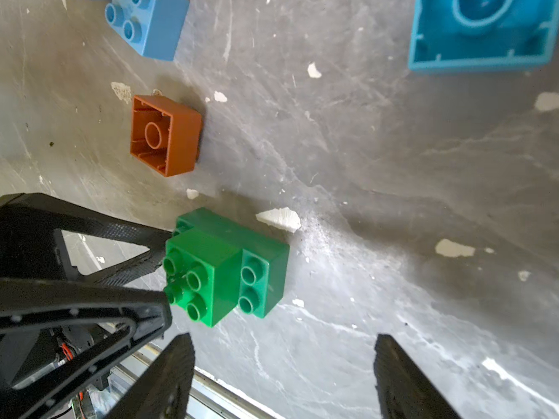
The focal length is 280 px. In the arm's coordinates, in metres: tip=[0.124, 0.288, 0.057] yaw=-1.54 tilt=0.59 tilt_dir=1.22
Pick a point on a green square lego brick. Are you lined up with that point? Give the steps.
Green square lego brick: at (202, 261)
Going straight down, the gripper lands at: (335, 278)
Error right in the picture ~ -0.046 m
Error up in the picture ~ 0.012 m
Picture right, in the arm's axes = (cos(yaw), sin(yaw)) = (cos(-1.54), sin(-1.54)) = (0.031, -1.000)
Picture up, in the arm's axes = (-sin(yaw), cos(yaw)) = (1.000, 0.031)
Move = error right * picture right + error up * picture up = -0.046 * (0.031, -1.000) + 0.012 * (1.000, 0.031) = (0.011, 0.046) m
New position = tip + move = (0.124, 0.288) + (0.011, 0.046) = (0.135, 0.334) m
Distance to move = sqrt(0.011**2 + 0.046**2) = 0.047 m
Lined up (within 0.02 m)? 0.047 >= 0.02, so no
